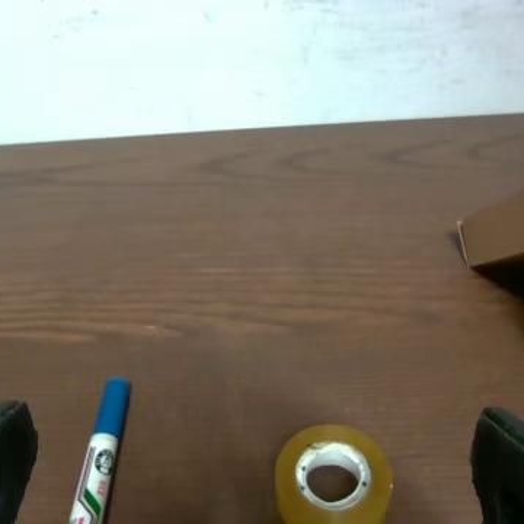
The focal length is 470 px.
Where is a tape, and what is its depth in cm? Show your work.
Position in the image: (322, 446)
Edges: (275, 474), (392, 474)
Size in pixels = 392 - 275 = 117 px
Physical size ≈ 5.6 cm
Distance = focal length · physical size / size in pixels = 470 · 5.6 / 117 = 22.5 cm
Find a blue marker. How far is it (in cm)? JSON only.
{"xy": [86, 501], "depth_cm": 22.6}
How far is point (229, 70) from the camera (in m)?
0.554
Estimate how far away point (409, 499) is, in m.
0.233
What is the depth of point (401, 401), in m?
0.279
